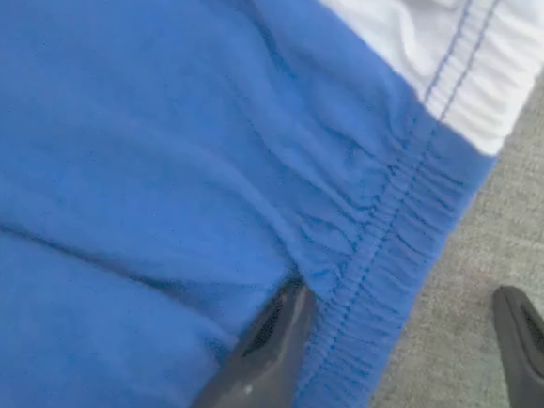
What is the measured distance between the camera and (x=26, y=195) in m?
0.124

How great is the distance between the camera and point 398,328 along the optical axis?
98 millimetres

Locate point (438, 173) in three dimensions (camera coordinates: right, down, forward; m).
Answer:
(0.036, -0.007, 0.097)

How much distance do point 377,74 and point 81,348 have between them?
9.0 centimetres

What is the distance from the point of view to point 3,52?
0.131 m

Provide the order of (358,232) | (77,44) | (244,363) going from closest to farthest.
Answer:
1. (244,363)
2. (358,232)
3. (77,44)

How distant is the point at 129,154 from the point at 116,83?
0.057ft

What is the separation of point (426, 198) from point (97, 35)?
0.086 metres

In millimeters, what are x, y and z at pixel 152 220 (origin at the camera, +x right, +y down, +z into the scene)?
(-26, 4, 115)

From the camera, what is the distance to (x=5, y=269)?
12.2 cm

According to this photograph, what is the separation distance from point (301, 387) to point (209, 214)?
4.4 centimetres

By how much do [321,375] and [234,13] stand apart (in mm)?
86

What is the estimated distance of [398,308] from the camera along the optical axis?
9.8 cm

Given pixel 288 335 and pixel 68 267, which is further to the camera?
pixel 68 267

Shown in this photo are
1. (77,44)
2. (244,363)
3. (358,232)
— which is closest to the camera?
(244,363)

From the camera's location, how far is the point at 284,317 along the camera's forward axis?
93 mm

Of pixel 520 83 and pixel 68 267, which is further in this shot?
pixel 68 267

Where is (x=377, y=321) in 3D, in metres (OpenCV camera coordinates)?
(0.023, 0.026, 0.099)

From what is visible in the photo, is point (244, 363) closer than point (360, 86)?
Yes

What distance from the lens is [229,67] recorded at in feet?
0.378

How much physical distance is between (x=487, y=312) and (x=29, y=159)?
0.370 feet

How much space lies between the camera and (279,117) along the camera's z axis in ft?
0.360

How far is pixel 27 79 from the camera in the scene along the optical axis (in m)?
0.129
